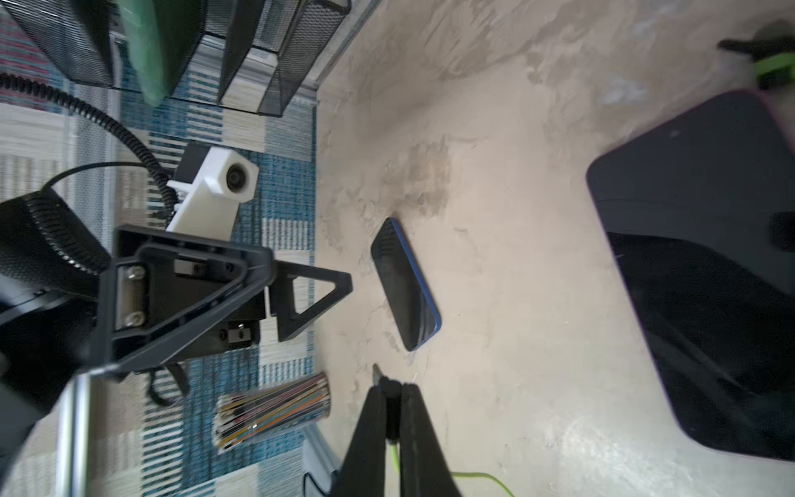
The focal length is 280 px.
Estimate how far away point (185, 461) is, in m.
0.585
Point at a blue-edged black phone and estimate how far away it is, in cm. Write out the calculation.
Position in the image: (410, 299)
Endpoints: (381, 227), (426, 340)
Span in pixels = sqrt((426 - 381)^2 + (340 - 227)^2) = 122 px
True span ≈ 14.9 cm
Distance = focal length * true span / span in pixels = 280 * 14.9 / 122 = 34.2 cm
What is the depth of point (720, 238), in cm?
13.1
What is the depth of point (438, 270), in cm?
30.0
